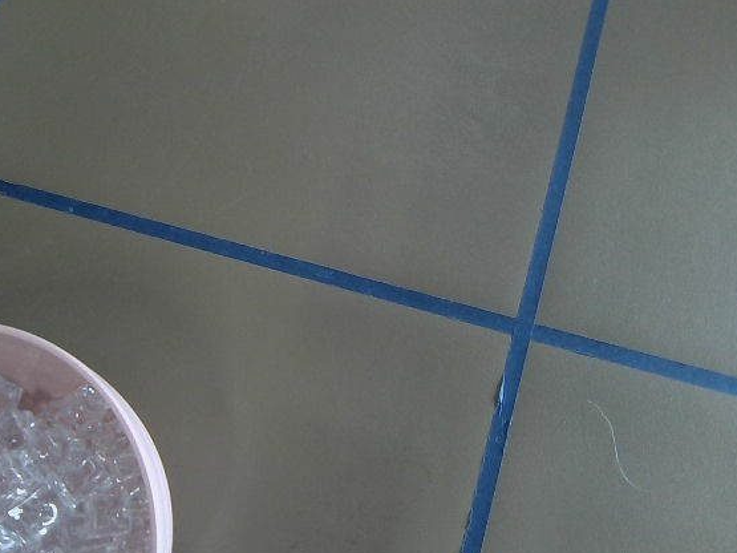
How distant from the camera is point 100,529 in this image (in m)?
0.298

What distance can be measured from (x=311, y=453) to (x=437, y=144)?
0.662ft

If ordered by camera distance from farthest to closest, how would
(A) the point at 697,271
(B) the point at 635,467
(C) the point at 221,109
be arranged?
(C) the point at 221,109
(A) the point at 697,271
(B) the point at 635,467

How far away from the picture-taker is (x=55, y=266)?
1.237ft

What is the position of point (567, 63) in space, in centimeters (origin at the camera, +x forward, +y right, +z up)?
(39.5, 12.7, 13.7)

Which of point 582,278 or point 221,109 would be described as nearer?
point 582,278

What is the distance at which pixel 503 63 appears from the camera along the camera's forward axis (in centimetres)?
39.7

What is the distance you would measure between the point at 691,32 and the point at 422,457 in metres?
0.317

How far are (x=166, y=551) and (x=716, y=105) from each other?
39.7 centimetres

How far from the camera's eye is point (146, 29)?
1.354 feet

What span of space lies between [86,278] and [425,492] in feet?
0.783

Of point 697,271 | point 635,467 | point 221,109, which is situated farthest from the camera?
point 221,109

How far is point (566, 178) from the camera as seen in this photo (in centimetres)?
37.7

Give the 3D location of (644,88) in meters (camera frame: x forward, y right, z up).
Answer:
(0.389, 0.174, 0.118)

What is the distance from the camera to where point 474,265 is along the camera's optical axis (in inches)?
14.47

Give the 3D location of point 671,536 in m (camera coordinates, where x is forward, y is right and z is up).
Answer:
(0.331, 0.161, -0.138)

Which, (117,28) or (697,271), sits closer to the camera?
(697,271)

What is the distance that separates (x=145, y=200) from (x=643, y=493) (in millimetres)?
337

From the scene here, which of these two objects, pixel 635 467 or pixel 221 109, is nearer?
pixel 635 467

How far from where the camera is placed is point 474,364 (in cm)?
35.4

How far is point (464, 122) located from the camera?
1.274ft

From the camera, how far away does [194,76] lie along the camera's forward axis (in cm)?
40.3

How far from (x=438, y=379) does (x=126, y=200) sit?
0.223m
